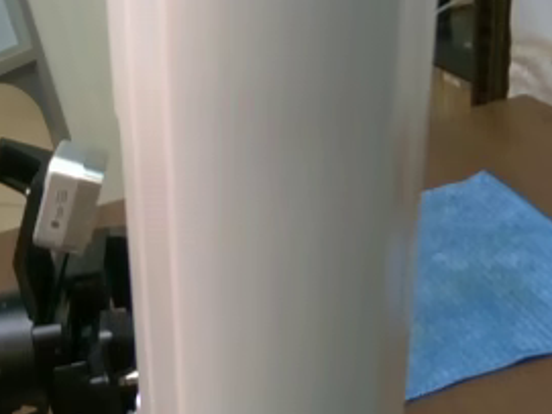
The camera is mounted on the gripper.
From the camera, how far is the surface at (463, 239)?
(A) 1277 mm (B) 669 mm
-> B
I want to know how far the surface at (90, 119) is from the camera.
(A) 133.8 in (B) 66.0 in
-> B
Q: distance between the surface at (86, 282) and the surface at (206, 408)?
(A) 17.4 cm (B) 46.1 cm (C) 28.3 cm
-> C
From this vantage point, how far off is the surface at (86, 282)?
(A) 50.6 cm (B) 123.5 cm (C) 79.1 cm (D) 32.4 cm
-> D
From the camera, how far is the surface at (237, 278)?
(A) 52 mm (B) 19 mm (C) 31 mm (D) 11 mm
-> A
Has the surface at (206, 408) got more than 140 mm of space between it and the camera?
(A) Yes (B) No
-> B
